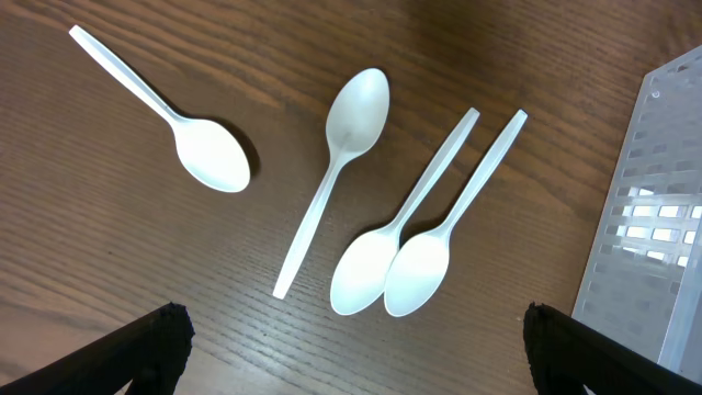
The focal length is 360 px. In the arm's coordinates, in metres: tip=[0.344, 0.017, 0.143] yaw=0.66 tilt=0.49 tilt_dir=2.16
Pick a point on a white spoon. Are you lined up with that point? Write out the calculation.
White spoon: at (420, 263)
Going straight down, the gripper lands at: (342, 256)
Offset right in the picture ≈ 0.052 m
Offset up in the picture ≈ -0.005 m
Picture right, in the arm's axes = (cos(yaw), sin(yaw)) = (cos(0.66), sin(0.66)) = (0.790, 0.613)
Picture up, in the arm's axes = (-sin(yaw), cos(yaw)) = (-0.613, 0.790)
Move = offset right · picture right + offset up · picture up = 0.052 · (0.790, 0.613) + (-0.005) · (-0.613, 0.790) = (0.044, 0.028) m
Goal = tip + move = (0.344, 0.017) + (0.044, 0.028) = (0.388, 0.045) m
Distance to move = √(0.044² + 0.028²) = 0.052 m
Lined up (within 0.02 m)? 0.052 ≥ 0.02, so no
